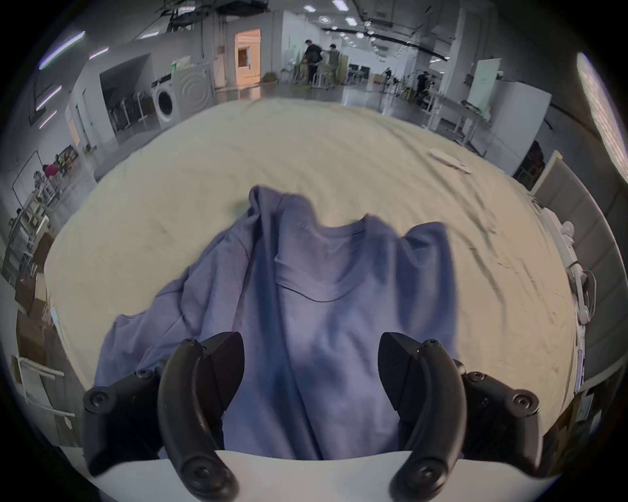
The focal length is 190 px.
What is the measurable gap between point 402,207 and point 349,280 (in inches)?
6.09

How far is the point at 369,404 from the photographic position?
4.34 inches

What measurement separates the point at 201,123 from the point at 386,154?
588mm

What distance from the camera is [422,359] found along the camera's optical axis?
0.202 ft

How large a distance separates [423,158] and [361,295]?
0.420 metres

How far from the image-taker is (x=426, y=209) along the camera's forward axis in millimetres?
255

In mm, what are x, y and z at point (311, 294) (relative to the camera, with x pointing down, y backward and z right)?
(36, -155, -3)

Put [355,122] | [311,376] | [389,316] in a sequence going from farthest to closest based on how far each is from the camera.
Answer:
[355,122] → [389,316] → [311,376]

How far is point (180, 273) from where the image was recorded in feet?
0.536

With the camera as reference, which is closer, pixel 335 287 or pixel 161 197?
pixel 335 287

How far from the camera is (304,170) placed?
0.279 meters

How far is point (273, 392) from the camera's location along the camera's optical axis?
11.4 centimetres

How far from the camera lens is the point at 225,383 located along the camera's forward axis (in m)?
0.071

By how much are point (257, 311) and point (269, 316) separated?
12 mm

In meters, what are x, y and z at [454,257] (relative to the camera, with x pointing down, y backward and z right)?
(0.008, -0.205, 0.189)

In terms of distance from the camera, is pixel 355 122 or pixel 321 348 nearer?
pixel 321 348

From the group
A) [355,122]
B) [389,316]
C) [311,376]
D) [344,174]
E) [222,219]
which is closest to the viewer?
[311,376]

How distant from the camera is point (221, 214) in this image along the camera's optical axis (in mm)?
214

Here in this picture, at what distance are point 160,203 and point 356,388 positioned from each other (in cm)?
34.8

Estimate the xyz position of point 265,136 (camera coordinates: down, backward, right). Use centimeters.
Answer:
(-26.2, -35.9, -11.1)

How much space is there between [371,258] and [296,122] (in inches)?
17.59

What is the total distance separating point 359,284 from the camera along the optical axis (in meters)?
0.167

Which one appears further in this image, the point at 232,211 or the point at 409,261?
the point at 232,211
